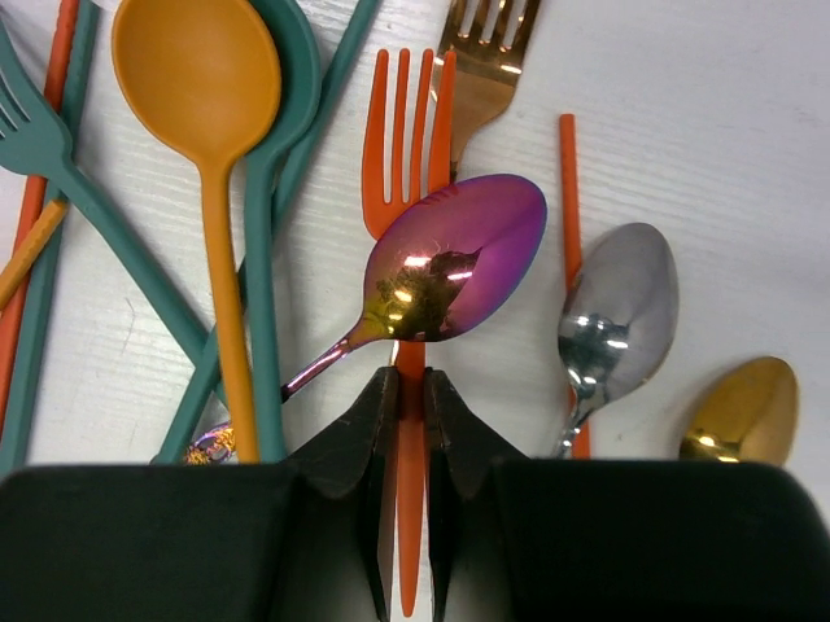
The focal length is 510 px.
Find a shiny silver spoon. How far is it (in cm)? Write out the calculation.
Location: (617, 323)
Endpoints: (558, 339), (670, 342)
Apparent size = √((670 - 558)² + (342 - 339)²) = 112 px
True size ≈ 3.4 cm
Distance from the camera = focal length · true size / apparent size = 510 · 3.4 / 112 = 15.5 cm
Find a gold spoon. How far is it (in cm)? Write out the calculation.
Location: (745, 420)
Endpoints: (700, 405), (796, 413)
Apparent size = √((796 - 700)² + (413 - 405)²) = 96 px
True size ≈ 3.0 cm
Distance from the camera = focal length · true size / apparent size = 510 · 3.0 / 96 = 15.9 cm
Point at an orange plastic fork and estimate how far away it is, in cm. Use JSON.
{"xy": [379, 213], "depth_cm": 13.8}
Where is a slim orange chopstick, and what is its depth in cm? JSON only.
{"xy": [566, 122], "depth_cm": 14.1}
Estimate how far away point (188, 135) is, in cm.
13.5
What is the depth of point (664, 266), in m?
0.149
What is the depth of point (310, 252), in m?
0.156
